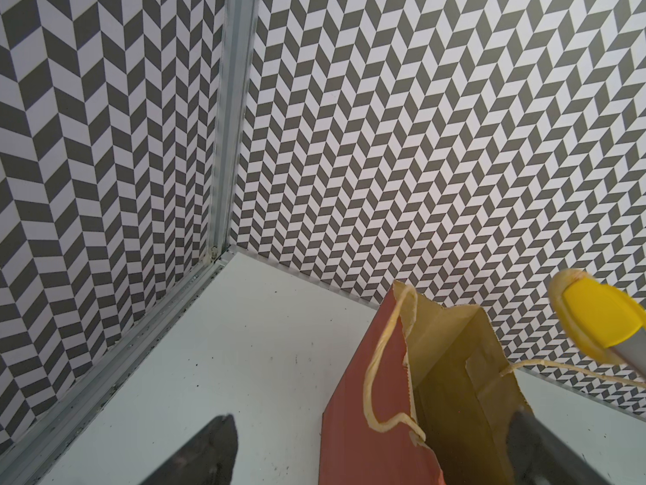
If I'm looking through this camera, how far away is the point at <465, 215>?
0.485 m
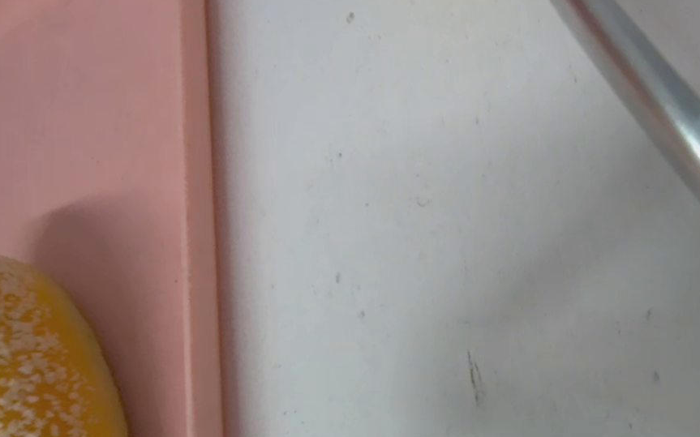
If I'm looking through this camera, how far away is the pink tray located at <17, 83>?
0.258 m
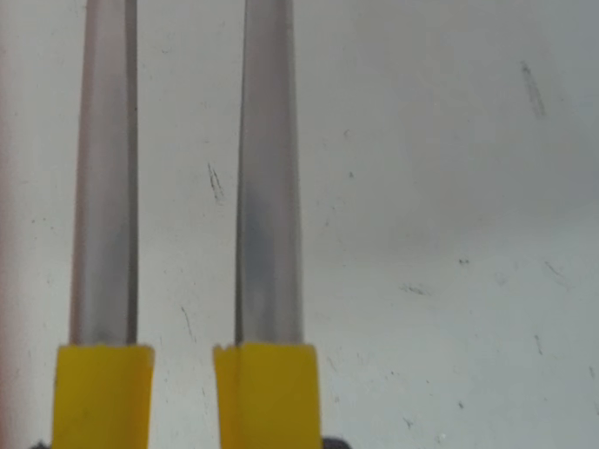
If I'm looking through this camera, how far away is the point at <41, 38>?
0.172 m
